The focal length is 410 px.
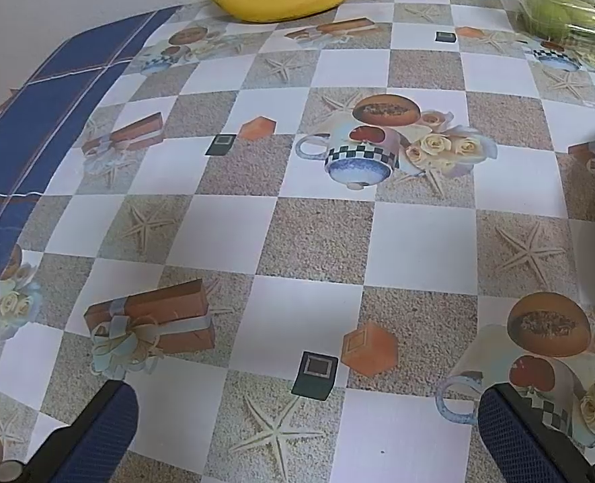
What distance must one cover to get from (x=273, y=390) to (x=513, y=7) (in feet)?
1.593

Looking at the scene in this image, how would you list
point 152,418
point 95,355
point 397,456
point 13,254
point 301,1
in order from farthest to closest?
point 301,1, point 13,254, point 95,355, point 152,418, point 397,456

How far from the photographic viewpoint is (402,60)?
0.347 metres

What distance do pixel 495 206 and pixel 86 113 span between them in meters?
0.426

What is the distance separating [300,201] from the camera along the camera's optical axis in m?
0.279

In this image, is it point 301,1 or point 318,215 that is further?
point 301,1

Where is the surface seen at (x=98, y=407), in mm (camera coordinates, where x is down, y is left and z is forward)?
(39, 47, 84)

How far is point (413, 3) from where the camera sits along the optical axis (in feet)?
1.357

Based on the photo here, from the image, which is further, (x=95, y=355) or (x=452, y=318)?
(x=95, y=355)

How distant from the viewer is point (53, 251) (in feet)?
1.001

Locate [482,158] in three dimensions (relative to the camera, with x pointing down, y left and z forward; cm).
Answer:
(-6.1, -13.1, 26.9)

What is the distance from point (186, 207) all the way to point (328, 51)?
0.691ft

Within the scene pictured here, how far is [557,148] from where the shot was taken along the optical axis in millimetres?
262

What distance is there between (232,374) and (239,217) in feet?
0.358

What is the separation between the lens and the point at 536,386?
0.589 feet

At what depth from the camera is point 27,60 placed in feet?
2.174

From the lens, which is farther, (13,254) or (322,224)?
(13,254)

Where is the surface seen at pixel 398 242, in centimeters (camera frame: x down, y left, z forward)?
(0.0, -6.1, 24.7)

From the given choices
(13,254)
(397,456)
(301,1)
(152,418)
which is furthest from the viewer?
(301,1)

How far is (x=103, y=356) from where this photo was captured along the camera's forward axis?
0.241 metres

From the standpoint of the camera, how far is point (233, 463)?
7.53 inches

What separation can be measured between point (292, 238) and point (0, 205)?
338mm

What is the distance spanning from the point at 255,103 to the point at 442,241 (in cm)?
20.6
